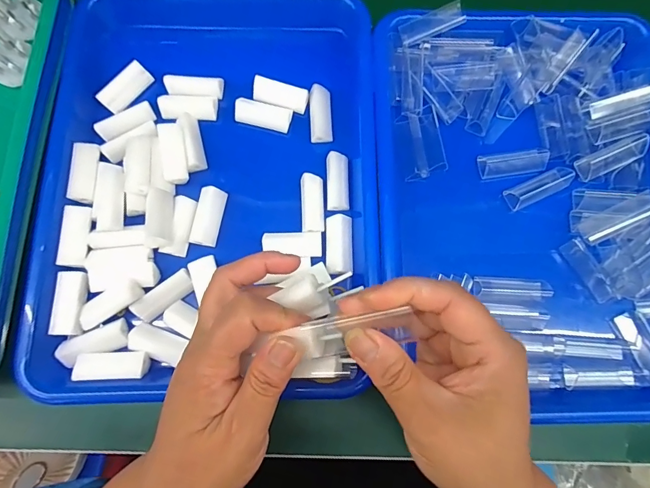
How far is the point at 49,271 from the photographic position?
0.291 meters

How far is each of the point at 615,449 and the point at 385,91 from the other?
33.1 centimetres

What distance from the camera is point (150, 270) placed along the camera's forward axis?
301 millimetres

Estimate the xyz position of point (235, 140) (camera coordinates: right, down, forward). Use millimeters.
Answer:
(-77, -90, 343)

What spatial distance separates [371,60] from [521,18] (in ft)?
0.444

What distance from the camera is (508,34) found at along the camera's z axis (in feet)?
1.093

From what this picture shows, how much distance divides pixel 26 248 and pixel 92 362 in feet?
0.316

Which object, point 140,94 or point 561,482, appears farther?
point 561,482

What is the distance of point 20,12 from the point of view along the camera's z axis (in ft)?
1.101

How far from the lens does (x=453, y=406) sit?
0.172m

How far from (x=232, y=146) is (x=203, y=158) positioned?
28mm

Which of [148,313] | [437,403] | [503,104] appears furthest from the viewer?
[503,104]

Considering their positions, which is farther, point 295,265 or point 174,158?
point 174,158

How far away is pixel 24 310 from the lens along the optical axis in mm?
280

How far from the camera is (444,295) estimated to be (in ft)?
0.574

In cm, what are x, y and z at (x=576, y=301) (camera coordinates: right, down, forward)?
(19.9, 4.5, 30.4)

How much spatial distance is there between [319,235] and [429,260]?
92mm

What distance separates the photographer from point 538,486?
0.627ft

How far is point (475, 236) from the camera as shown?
1.071ft

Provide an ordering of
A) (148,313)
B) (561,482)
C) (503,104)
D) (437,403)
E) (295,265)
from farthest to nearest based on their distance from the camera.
1. (561,482)
2. (503,104)
3. (148,313)
4. (295,265)
5. (437,403)

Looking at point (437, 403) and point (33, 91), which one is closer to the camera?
point (437, 403)

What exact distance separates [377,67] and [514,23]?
0.127 m

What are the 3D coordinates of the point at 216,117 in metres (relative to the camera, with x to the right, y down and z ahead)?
(-0.092, -0.108, 0.341)
